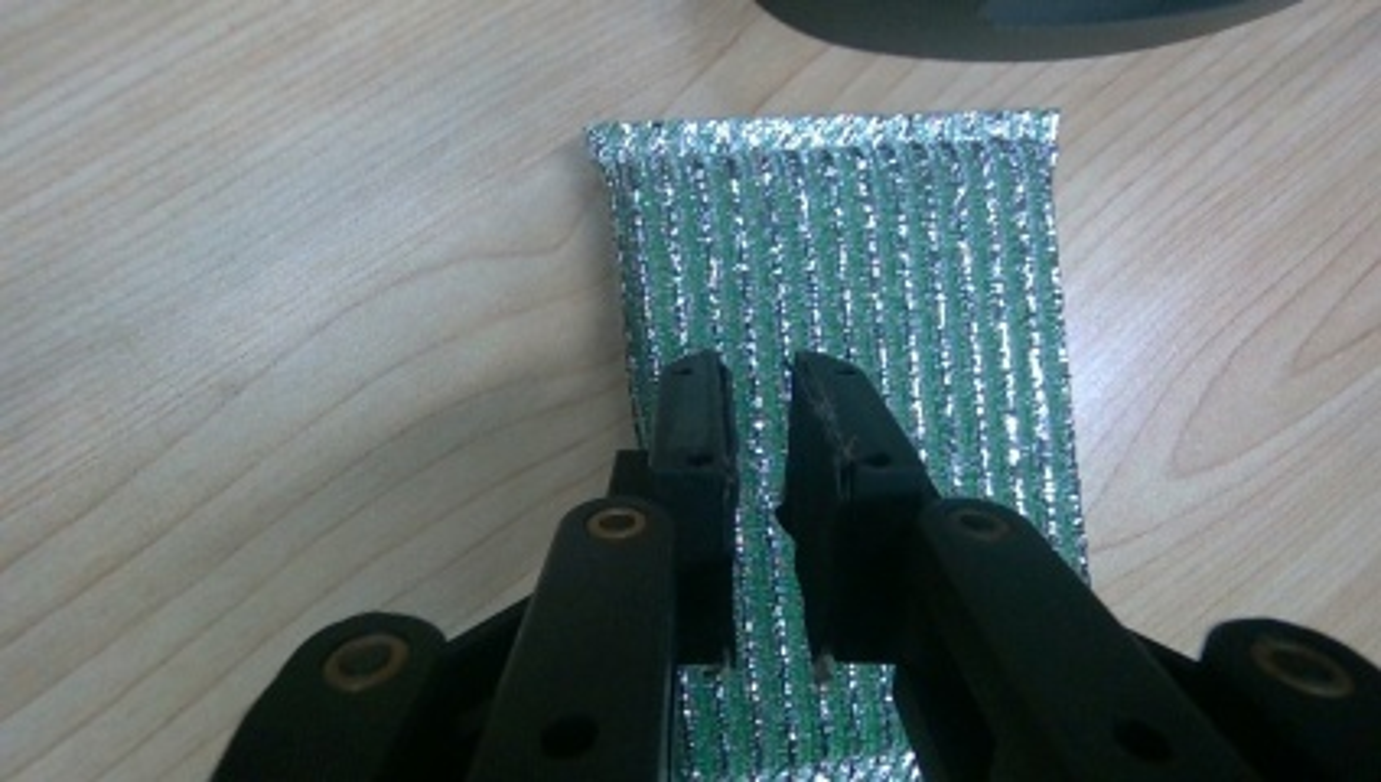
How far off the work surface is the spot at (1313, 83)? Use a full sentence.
Measured up from the work surface, the spot at (1313, 83) is at 0.0 centimetres.

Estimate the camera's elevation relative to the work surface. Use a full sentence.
The lens's height over the work surface is 14.1 centimetres.

